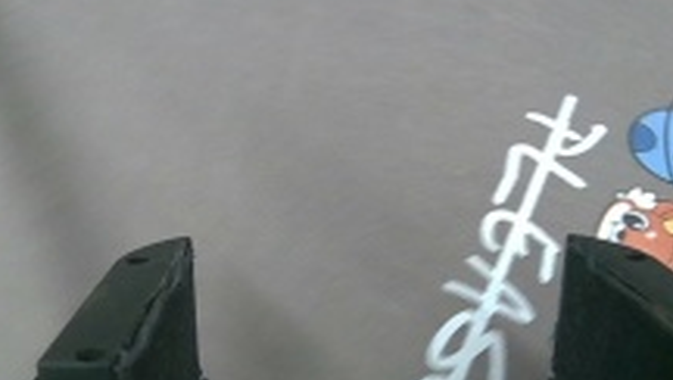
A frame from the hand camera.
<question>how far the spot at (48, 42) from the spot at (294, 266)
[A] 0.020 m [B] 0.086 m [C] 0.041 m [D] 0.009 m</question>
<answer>[B] 0.086 m</answer>
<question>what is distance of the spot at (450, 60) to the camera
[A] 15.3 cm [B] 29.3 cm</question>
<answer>[A] 15.3 cm</answer>
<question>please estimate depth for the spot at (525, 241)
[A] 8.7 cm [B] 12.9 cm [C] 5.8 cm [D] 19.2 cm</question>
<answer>[B] 12.9 cm</answer>
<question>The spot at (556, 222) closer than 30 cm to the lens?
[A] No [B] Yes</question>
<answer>[B] Yes</answer>
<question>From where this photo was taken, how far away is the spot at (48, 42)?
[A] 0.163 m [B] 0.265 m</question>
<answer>[A] 0.163 m</answer>
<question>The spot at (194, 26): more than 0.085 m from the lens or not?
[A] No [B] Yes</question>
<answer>[B] Yes</answer>
